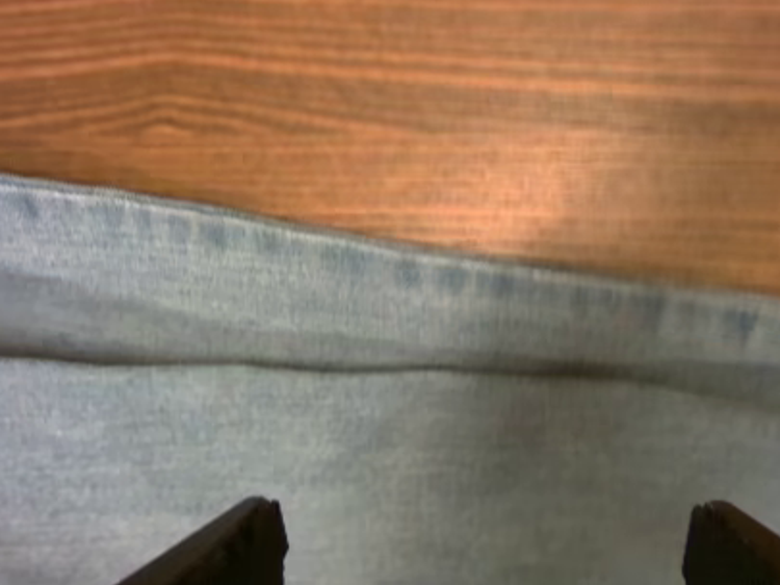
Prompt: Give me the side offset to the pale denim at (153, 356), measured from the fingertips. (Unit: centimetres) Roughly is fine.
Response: left: 11

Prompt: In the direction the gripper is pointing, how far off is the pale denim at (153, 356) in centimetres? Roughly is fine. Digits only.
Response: 11

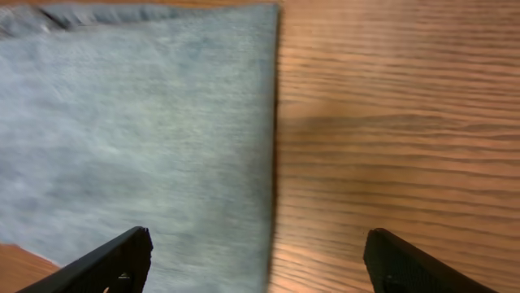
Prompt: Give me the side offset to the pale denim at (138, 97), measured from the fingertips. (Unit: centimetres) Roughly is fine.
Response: left: 9

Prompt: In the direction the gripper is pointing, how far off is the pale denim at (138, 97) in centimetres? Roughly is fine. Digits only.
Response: 13

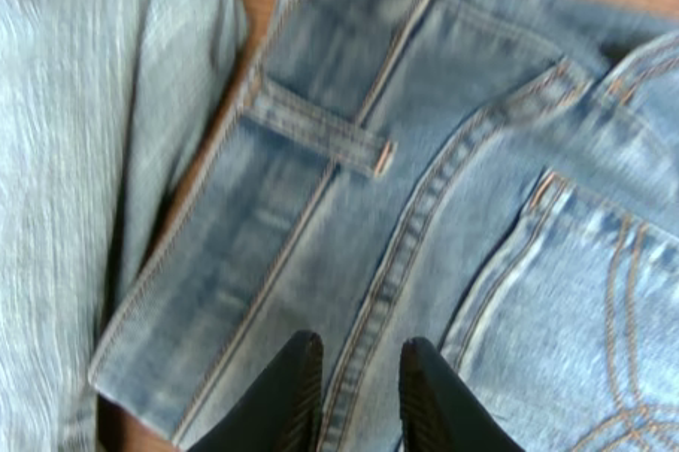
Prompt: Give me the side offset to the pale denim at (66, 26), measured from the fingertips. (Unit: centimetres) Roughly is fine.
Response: left: 10

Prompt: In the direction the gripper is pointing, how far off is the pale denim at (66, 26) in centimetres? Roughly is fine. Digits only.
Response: 9

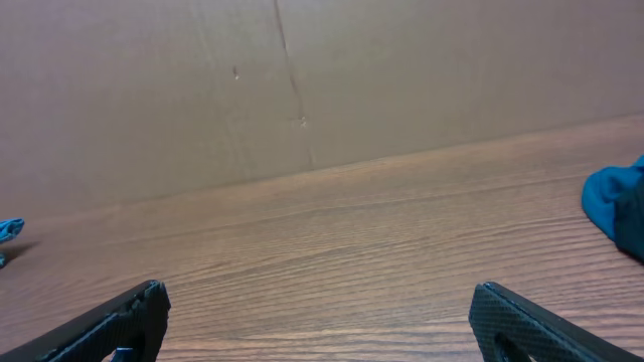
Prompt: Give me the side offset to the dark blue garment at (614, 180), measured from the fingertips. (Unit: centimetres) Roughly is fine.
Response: right: 34

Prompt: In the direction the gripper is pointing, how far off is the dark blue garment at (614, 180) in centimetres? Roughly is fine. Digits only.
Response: 27

